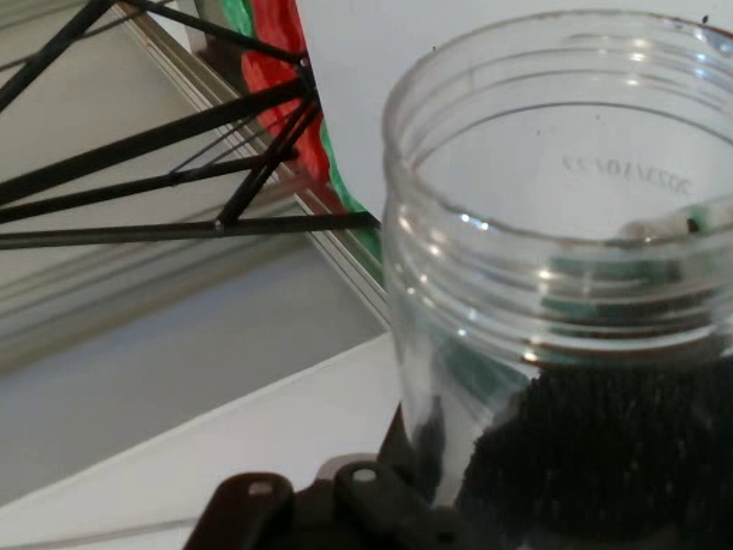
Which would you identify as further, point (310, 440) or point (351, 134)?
point (310, 440)

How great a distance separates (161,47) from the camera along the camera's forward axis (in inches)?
67.19

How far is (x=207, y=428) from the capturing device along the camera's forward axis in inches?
34.41

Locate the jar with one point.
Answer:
(594, 312)

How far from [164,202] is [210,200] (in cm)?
8.3

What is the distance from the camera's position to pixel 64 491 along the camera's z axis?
83.4 cm

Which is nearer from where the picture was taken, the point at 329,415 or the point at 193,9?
the point at 329,415

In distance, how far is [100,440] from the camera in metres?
0.891

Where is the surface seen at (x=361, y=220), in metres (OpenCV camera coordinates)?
(-0.005, -0.052, 0.808)

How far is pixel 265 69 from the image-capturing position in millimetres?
1119

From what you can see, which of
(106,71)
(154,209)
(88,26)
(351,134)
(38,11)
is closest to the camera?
(351,134)

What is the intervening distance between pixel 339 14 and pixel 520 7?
0.260 meters

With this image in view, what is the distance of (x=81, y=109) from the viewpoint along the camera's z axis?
5.808 ft

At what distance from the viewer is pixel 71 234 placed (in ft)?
2.588

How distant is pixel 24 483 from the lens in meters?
0.863

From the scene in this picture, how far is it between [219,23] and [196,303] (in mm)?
407

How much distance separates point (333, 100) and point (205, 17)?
1.814 feet

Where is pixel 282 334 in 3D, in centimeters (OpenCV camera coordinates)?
(-9.6, 6.9, 98.0)
